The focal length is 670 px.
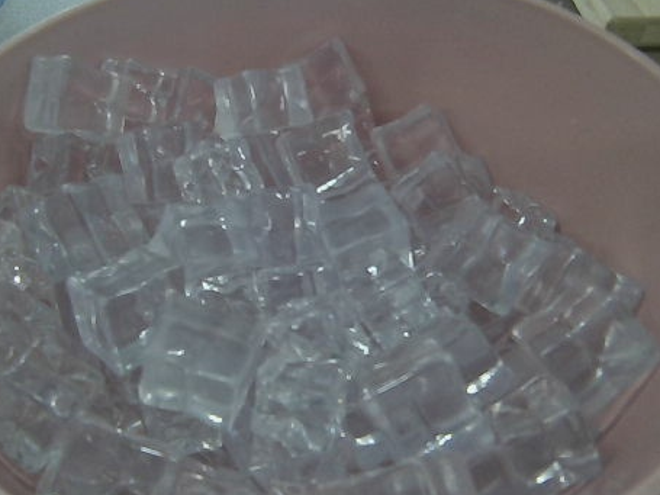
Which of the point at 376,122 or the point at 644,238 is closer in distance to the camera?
the point at 644,238

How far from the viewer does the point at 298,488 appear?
0.143 meters

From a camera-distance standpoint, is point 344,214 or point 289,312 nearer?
point 289,312

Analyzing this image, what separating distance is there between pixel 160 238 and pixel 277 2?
9.8cm

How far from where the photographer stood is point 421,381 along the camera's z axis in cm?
15.9

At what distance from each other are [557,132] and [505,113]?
1.9cm

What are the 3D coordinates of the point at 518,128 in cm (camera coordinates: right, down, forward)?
(6.3, -4.0, 22.9)

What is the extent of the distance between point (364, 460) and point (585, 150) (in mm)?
121

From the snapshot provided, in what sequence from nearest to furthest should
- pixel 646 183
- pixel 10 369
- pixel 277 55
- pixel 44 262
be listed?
1. pixel 10 369
2. pixel 44 262
3. pixel 646 183
4. pixel 277 55

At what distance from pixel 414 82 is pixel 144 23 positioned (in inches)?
3.71

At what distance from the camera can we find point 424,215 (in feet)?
0.705

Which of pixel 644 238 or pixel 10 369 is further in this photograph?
pixel 644 238

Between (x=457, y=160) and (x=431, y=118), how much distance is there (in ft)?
0.065

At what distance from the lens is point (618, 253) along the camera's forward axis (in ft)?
0.663

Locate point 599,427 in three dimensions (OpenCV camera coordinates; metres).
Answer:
(0.066, 0.044, 0.168)

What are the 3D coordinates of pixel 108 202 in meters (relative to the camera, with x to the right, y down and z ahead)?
(-0.061, -0.012, 0.183)

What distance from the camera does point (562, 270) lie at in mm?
191

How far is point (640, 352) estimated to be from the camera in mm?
172

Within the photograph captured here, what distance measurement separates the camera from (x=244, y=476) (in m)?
0.149

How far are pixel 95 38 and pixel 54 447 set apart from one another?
0.133 metres

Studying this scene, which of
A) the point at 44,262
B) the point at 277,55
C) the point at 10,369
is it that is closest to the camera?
the point at 10,369

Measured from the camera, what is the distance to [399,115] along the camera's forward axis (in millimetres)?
246

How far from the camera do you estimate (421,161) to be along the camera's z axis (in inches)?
9.10
